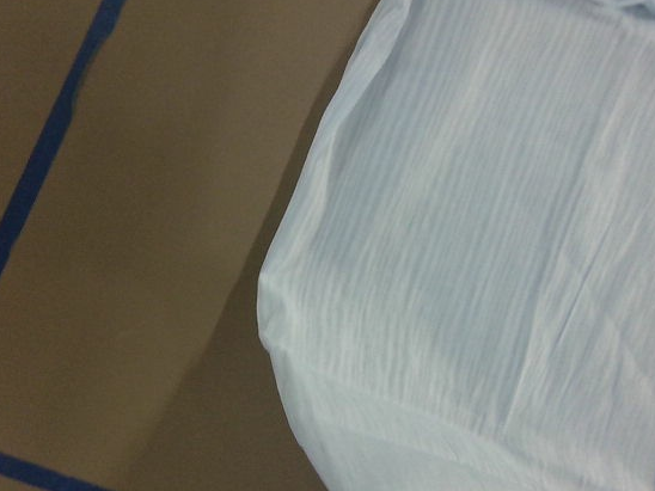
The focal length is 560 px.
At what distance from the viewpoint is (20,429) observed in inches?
10.47

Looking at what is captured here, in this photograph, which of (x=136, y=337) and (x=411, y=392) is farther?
(x=411, y=392)

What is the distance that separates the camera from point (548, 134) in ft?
1.073

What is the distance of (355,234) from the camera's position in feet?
0.985

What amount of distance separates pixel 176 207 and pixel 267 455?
139 millimetres

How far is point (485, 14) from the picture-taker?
31.9 cm

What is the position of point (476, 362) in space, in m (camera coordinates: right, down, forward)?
(0.084, 0.066, 0.314)

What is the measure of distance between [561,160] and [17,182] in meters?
0.293

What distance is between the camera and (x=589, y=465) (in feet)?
1.080

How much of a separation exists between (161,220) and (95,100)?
66 millimetres

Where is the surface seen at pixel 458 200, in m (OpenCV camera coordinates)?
(0.073, -0.025, 0.313)

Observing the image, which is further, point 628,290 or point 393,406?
point 628,290

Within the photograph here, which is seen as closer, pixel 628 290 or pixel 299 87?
pixel 299 87

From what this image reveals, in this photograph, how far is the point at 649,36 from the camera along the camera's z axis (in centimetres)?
34.2

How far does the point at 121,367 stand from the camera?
277 mm

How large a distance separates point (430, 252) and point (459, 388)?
0.256 ft

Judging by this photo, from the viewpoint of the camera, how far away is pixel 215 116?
286 millimetres

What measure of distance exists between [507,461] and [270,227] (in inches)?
7.26

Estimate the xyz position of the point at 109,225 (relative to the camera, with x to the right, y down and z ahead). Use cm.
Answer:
(-10.9, -1.0, 27.5)

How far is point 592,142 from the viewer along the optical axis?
33.4cm

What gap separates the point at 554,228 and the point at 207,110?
207mm
